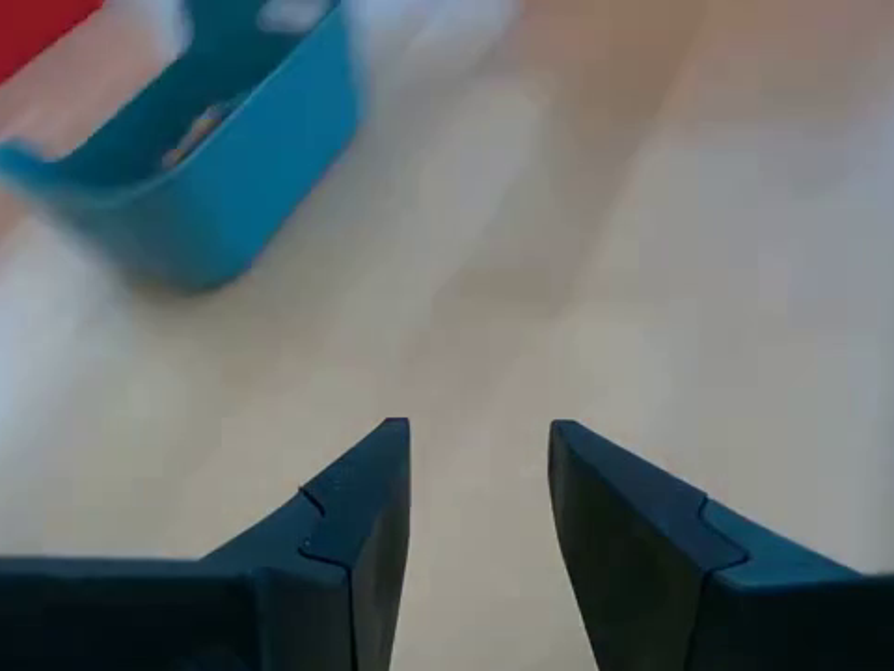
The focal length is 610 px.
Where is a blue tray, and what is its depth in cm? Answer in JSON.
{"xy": [183, 222], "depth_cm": 21.2}
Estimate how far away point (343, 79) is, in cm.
26.7
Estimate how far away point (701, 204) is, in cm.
22.5
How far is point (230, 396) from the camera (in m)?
0.22
